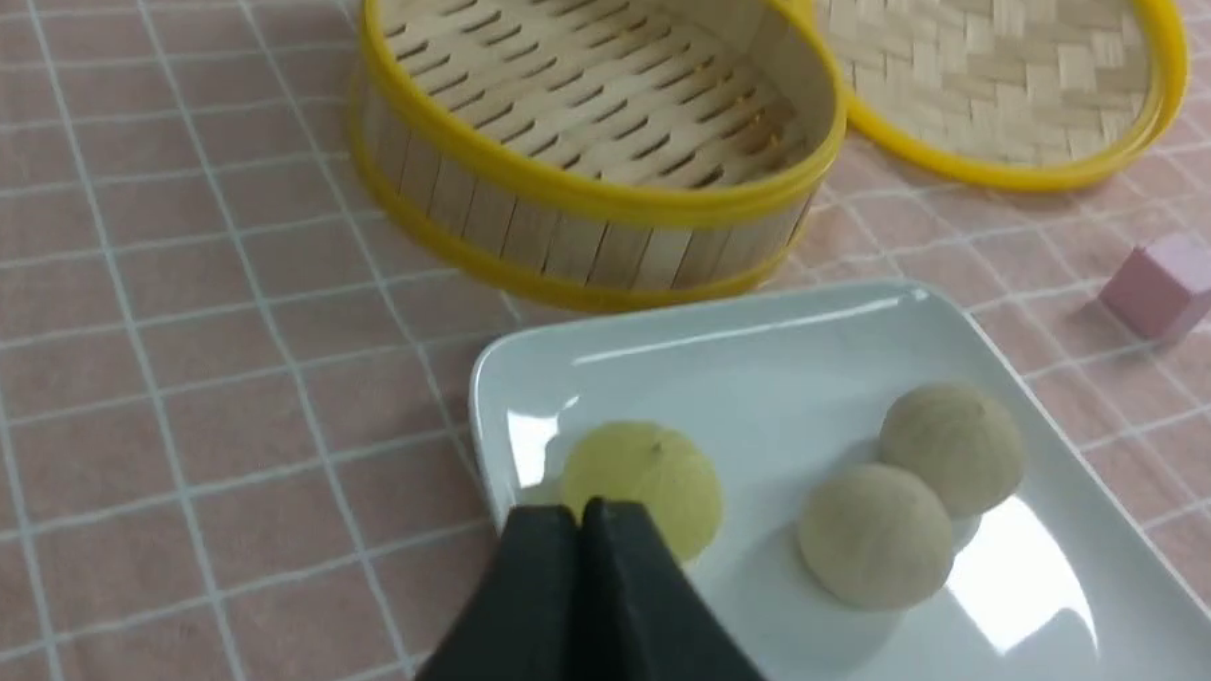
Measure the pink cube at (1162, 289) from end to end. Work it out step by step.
Real span ≈ 4.9 cm
Endpoints: (1129, 325), (1200, 248)
Apparent span = sqrt((1200 - 1129)^2 + (325 - 248)^2) = 105 px
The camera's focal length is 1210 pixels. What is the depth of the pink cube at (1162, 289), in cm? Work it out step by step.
Distance from the camera = focal length * real span / apparent span = 1210 * 4.9 / 105 = 56.5 cm
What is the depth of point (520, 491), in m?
0.42
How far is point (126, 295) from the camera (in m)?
0.46
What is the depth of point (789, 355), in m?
0.50
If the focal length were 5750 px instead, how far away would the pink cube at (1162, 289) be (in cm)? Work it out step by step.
Distance from the camera = focal length * real span / apparent span = 5750 * 4.9 / 105 = 268.3 cm
